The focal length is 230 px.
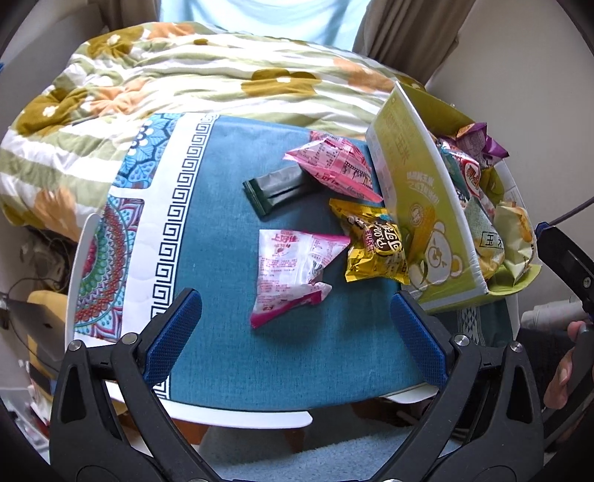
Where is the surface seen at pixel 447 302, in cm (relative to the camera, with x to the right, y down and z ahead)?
(14.8, 7.4, 18.1)

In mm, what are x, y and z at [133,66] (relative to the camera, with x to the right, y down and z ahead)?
(-688, -675, 590)

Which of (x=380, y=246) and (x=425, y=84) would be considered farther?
(x=425, y=84)

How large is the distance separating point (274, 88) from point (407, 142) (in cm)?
54.9

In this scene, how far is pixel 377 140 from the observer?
0.314 metres

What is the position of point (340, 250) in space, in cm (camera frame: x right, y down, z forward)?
(4.5, 2.4, 23.2)

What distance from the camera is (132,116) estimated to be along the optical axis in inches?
20.46

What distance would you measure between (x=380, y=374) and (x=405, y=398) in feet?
0.169

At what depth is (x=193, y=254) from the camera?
0.758ft

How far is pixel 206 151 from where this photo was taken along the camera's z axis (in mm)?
289

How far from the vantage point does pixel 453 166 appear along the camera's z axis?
9.22 inches

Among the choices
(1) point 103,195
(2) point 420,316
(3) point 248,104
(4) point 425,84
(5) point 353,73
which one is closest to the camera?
(2) point 420,316

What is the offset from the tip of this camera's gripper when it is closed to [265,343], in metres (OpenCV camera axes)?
(-0.031, 0.083, 0.078)

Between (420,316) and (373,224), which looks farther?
(373,224)

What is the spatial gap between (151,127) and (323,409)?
1.486ft

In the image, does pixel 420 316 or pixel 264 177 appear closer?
pixel 420 316

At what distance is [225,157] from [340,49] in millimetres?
1139

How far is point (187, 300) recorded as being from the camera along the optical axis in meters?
0.091

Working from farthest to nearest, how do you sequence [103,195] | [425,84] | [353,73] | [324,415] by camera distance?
1. [425,84]
2. [353,73]
3. [103,195]
4. [324,415]

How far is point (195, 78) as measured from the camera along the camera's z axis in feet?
2.022

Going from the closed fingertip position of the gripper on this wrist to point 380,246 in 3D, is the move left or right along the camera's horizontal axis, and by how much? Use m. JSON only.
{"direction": "right", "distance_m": 0.084}

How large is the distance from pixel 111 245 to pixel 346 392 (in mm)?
318

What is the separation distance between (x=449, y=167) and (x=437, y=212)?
9.6cm

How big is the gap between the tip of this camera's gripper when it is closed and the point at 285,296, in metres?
0.073

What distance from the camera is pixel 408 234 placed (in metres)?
0.246

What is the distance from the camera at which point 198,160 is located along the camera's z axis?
0.281 m

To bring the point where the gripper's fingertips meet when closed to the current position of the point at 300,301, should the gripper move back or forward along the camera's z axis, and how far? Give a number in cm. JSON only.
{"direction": "forward", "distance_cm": 8.4}
